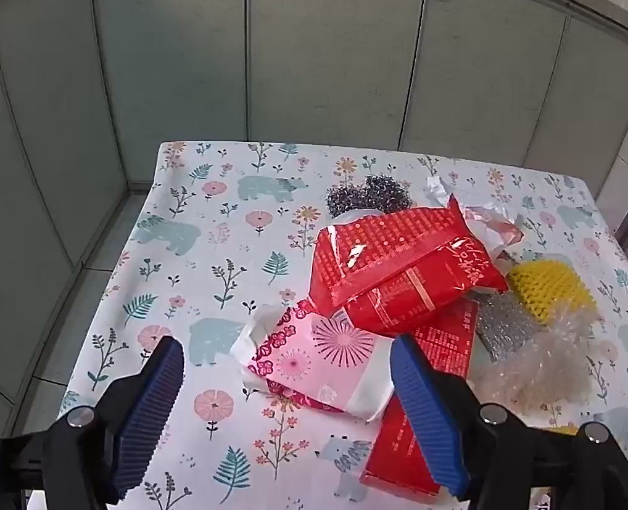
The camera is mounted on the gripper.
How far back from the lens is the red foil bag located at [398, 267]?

In this image, the depth of the red foil bag located at [398, 267] is roughly 213 mm.

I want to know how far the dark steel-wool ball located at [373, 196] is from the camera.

The camera depth at the dark steel-wool ball located at [373, 196] is 298 mm.

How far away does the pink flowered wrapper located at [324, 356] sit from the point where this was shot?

The pink flowered wrapper located at [324, 356] is at a depth of 188 mm.

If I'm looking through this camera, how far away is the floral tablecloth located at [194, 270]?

From the viewpoint of this photo, the floral tablecloth located at [194, 270] is 275 mm away.

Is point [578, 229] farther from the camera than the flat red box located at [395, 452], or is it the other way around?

Of the pair point [578, 229] and the flat red box located at [395, 452], the one farther out is point [578, 229].

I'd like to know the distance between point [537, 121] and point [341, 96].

Point [537, 121] and point [341, 96] are 564 mm apart.

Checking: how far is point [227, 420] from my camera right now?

The camera sees point [227, 420] at a depth of 197 mm.

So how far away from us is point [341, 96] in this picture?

The distance between the lens and point [341, 96] is 874 mm.

